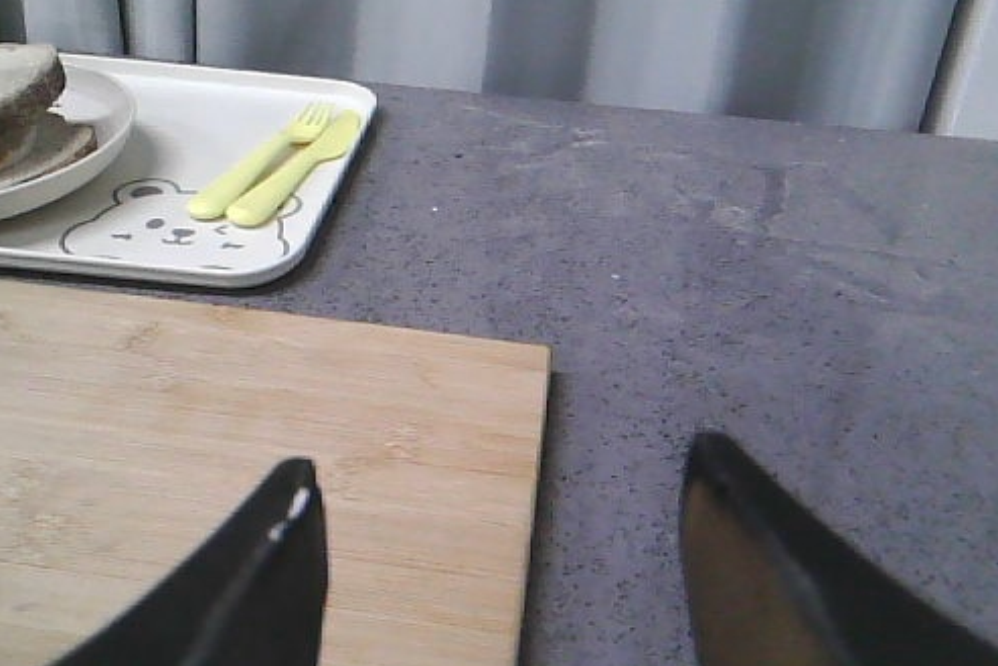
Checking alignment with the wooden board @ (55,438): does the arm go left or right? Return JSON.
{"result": "left"}
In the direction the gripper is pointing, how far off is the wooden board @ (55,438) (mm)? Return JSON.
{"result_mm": 219}
